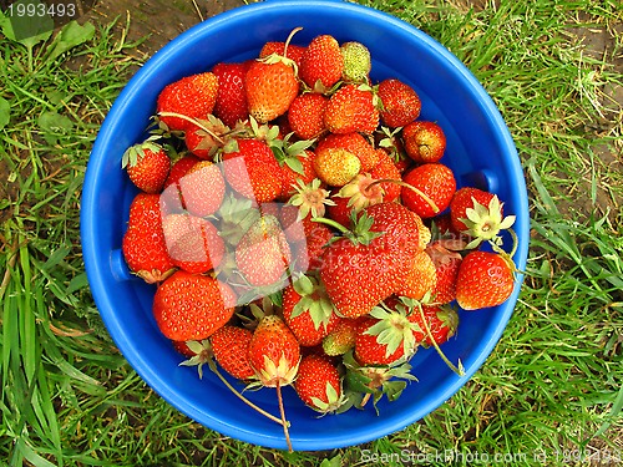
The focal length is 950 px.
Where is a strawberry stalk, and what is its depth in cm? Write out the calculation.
Position in the image: (244, 399)
Endpoints: (208, 364), (287, 429)
Span in pixels = √((287 - 208)² + (429 - 364)²) = 102 px
Actual span ≈ 4.9 cm
Distance from the camera = focal length × actual span / span in pixels = 950 × 4.9 / 102 = 45.6 cm
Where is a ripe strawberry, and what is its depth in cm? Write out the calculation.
Position in the image: (274, 359)
Endpoints: (268, 315), (290, 451)
Span in pixels = √((290 - 268)² + (451 - 315)²) = 138 px
Actual span ≈ 6.6 cm
Distance from the camera = focal length × actual span / span in pixels = 950 × 6.6 / 138 = 45.4 cm
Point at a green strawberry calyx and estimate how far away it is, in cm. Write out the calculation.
Position in the image: (486, 222)
Endpoints: (467, 233), (502, 204)
Span in pixels = √((502 - 467)² + (233 - 204)²) = 45 px
Actual span ≈ 2.2 cm
Distance from the camera = focal length × actual span / span in pixels = 950 × 2.2 / 45 = 46.4 cm
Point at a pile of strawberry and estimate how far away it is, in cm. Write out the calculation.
Position in the image: (309, 224)
Endpoints: (156, 116), (455, 329)
Span in pixels = √((455 - 156)² + (329 - 116)²) = 367 px
Actual span ≈ 17.9 cm
Distance from the camera = focal length × actual span / span in pixels = 950 × 17.9 / 367 = 46.3 cm
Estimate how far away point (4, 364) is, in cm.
52.1
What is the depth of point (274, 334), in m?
0.456
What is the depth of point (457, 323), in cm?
49.6
